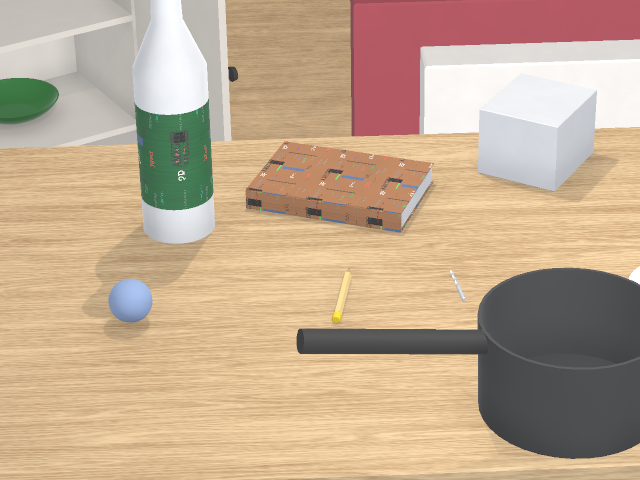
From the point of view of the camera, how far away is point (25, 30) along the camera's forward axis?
3.656 metres

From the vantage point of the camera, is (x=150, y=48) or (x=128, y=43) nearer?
(x=150, y=48)

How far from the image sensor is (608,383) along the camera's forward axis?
5.474 ft

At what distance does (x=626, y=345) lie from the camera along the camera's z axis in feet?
5.944

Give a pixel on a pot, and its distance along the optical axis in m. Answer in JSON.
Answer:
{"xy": [545, 333], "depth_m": 1.833}

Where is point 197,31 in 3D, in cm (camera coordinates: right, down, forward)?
(-21.8, -37.1, 348.1)

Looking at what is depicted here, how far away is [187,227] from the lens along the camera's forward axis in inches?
80.29

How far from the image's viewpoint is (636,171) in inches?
85.38

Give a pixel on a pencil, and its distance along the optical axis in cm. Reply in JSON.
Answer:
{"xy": [341, 297], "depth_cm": 193.2}

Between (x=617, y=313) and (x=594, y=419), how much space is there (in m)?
0.152

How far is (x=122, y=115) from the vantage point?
151.80 inches

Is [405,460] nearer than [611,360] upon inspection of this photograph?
Yes

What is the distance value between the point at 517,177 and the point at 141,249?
425 mm

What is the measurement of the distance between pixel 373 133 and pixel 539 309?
1.972 meters

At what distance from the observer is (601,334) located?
1.825 m

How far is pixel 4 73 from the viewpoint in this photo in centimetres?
395.0

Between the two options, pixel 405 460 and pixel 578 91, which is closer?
pixel 405 460

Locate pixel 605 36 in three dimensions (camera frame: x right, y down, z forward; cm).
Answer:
(53.9, -38.4, 368.8)

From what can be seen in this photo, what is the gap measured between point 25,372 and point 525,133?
0.619 metres
